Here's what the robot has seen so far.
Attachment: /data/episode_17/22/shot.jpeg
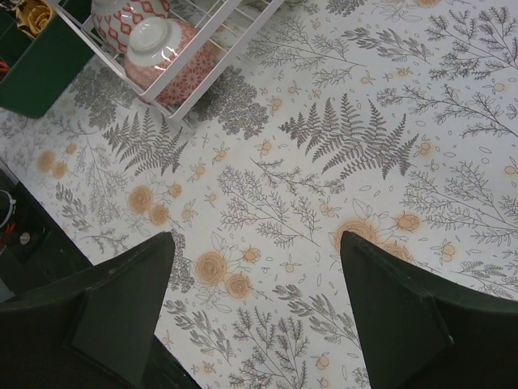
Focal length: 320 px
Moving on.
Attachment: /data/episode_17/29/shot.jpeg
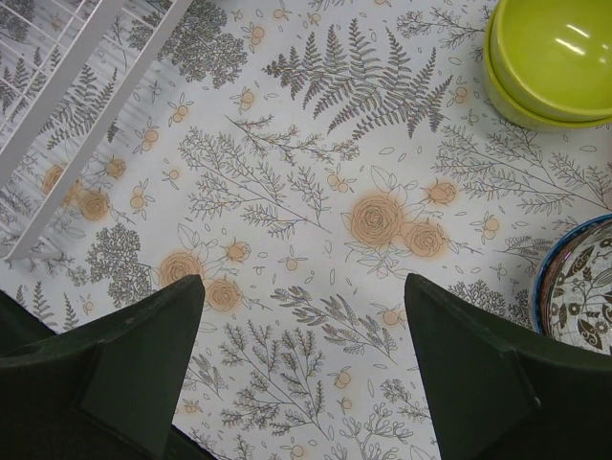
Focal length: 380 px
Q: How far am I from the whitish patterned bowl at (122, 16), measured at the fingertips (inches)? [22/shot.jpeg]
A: ~16 inches
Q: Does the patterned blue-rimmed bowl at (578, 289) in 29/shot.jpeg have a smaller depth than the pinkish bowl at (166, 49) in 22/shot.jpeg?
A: yes
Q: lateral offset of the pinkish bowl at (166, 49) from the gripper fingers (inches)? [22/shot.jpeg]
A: 4 inches to the left
